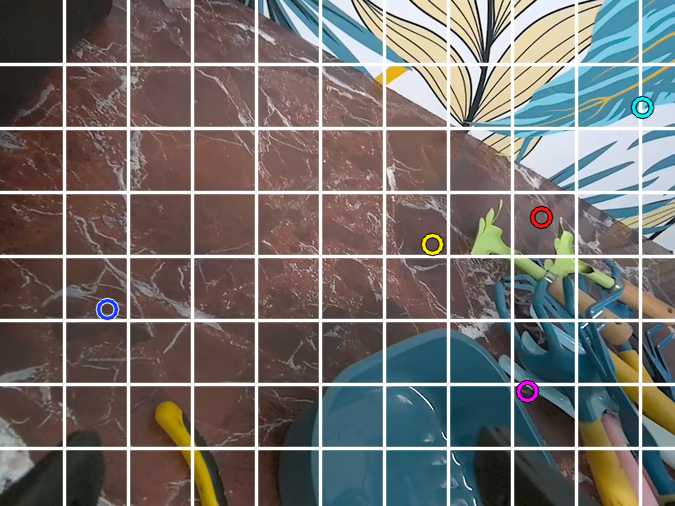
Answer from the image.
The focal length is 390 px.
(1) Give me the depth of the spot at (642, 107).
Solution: 567 millimetres.
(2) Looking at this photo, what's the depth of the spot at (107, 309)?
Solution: 222 millimetres.
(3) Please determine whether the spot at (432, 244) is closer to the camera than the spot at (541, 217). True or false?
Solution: True.
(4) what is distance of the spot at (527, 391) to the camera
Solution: 399 millimetres.
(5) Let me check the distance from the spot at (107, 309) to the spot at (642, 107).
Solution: 672 millimetres.
